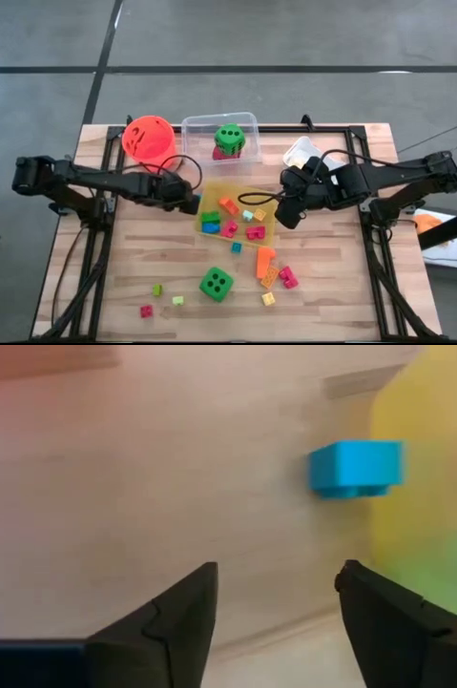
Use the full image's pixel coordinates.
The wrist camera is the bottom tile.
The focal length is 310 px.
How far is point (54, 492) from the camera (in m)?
0.135
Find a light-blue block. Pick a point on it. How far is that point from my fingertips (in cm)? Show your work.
Where the fingertips would meet: at (278, 573), depth ≈ 11.0 cm
Light-blue block: at (354, 470), depth ≈ 13.0 cm
Ahead = object depth − fingertip depth = 13.0 − 11.0 = 2.0 cm
Right of the fingertips ≈ 3.4 cm
Down from the fingertips ≈ -4.0 cm
Straight-line distance = √(ahead² + right² + down²) = √(2.0² + 3.4² + (-4.0)²) = 5.6 cm
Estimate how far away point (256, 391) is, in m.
0.152
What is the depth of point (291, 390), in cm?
15.5
